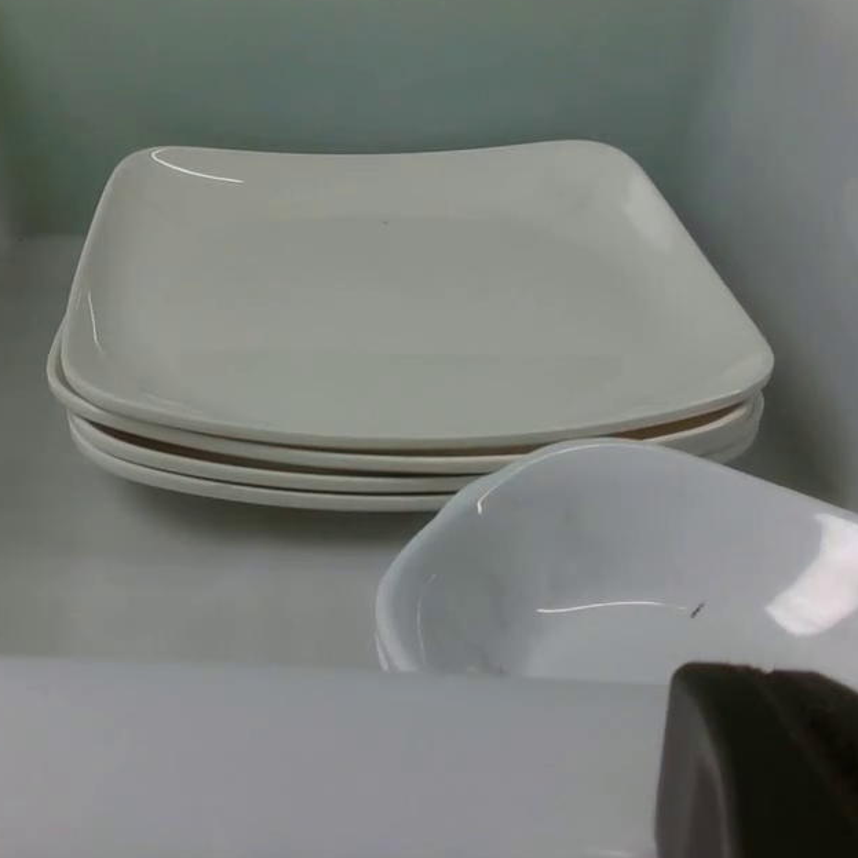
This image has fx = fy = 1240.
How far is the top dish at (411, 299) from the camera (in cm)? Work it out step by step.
Physical size ≈ 23.4 cm
Edges: (71, 301), (729, 292)
Size in the image = √((729 − 71)² + (301 − 292)²) = 658 px
Distance = focal length × physical size / size in the image = 1240 × 23.4 / 658 = 44.1 cm
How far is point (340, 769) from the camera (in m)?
0.129
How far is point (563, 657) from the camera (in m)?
0.293
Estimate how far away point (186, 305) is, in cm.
46.2
